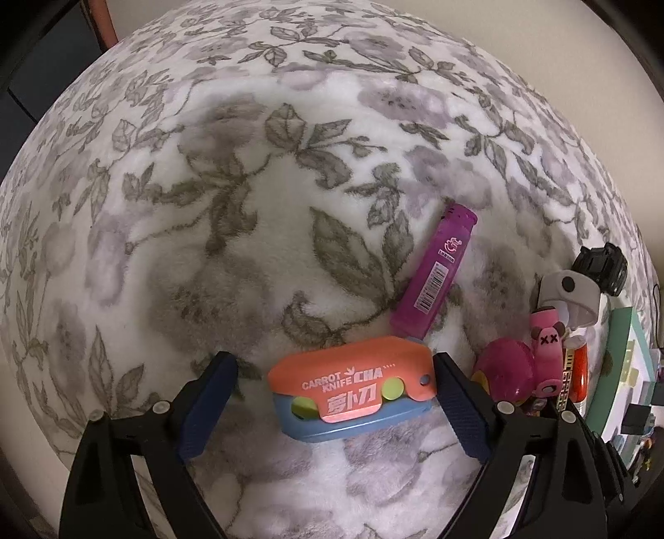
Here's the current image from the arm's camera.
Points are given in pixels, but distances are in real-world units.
- point-to-point distance the spot at pixel (x=187, y=348)–the spot at pixel (x=296, y=254): 2.9 in
- the spot at pixel (x=292, y=231) / the spot at pixel (x=389, y=395) distance: 3.6 in
- extra camera distance the spot at pixel (x=515, y=264) compared to the spot at pixel (x=187, y=348): 1.0 in
- range to the spot at pixel (x=389, y=395): 3.9 in
- the spot at pixel (x=476, y=339) depth from viewpoint: 5.0 in
- the spot at pixel (x=364, y=148) depth (from camera): 5.6 in
